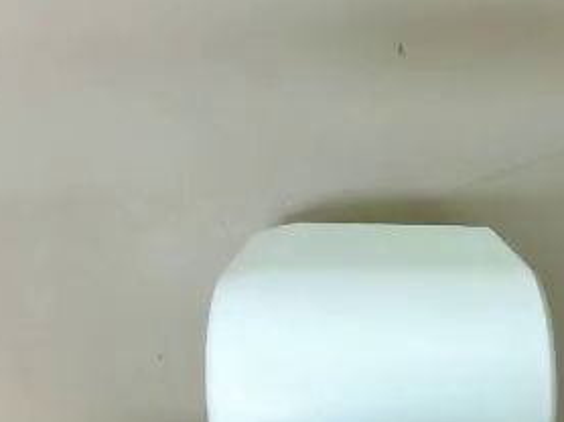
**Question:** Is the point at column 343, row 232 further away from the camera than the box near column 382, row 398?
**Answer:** Yes

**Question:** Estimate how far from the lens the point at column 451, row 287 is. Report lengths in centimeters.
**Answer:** 9.7 centimeters

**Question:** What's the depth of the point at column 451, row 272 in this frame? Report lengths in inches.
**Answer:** 3.9 inches

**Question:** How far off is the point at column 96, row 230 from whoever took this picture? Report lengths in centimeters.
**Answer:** 17.2 centimeters

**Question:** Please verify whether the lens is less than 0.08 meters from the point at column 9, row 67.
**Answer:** No

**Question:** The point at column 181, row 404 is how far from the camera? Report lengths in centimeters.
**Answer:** 17.5 centimeters

